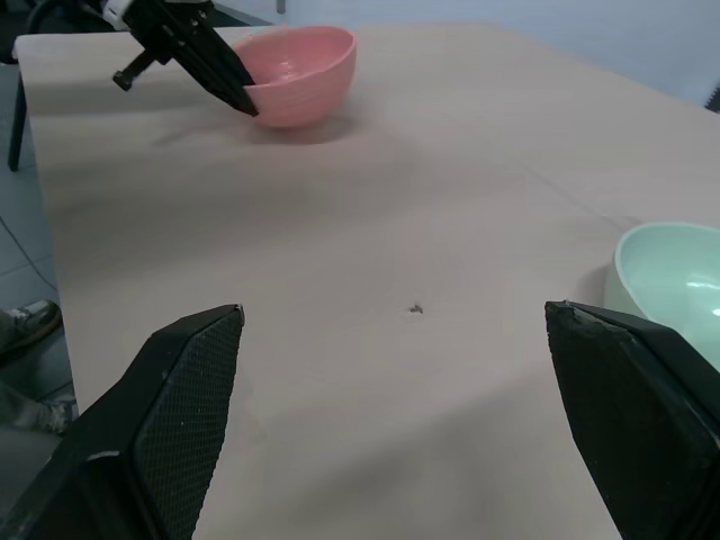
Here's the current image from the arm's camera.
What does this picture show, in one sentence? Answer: It shows a view between two black gripper fingers over a pale tabletop with a couple of bowls and another gripper on it.
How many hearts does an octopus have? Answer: Three hearts
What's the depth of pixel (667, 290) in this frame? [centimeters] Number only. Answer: 27.8
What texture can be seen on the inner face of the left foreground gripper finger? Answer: It has a fine, grid-like texture.
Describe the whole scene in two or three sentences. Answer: Two bowls, one pink and one pale green, sit on a broad, light beige surface. A black gripper reaches to the pink bowl at the far side, while two dark gripper fingers frame the view in the foreground. Part of a person's shoes and the floor can be seen at the left edge.
